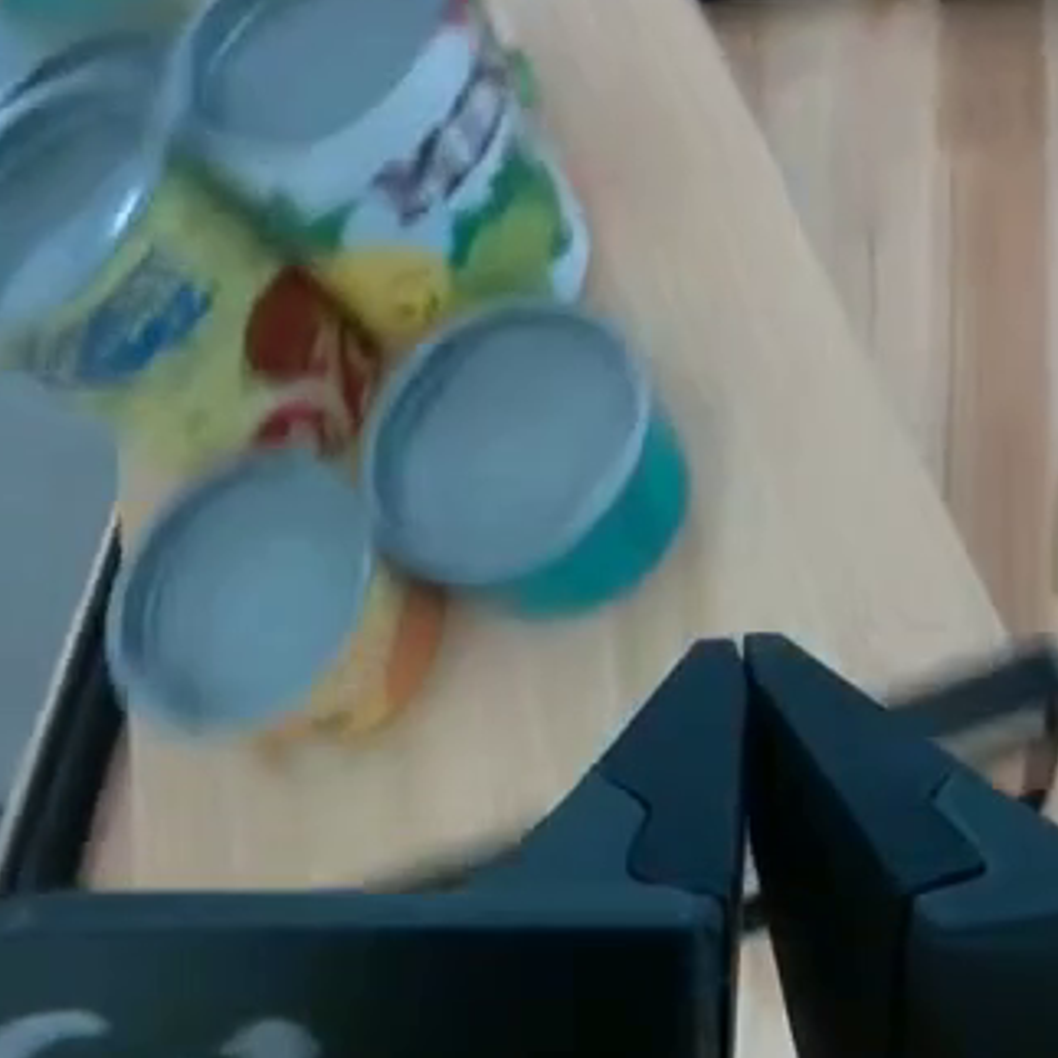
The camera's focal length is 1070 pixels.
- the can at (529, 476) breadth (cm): 6.3
